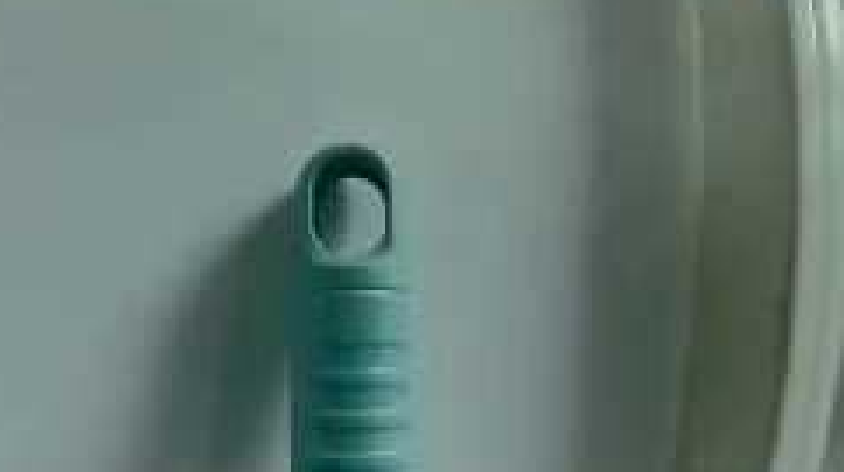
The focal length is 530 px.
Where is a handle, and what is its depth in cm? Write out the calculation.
Position in the image: (351, 298)
Edge pixels: (295, 405), (407, 405)
Size in pixels = 407 - 295 = 112 px
Actual size ≈ 2.2 cm
Depth = focal length * actual size / size in pixels = 530 * 2.2 / 112 = 10.4 cm
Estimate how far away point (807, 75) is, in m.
0.12
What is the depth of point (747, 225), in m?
0.14
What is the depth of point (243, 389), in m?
0.11
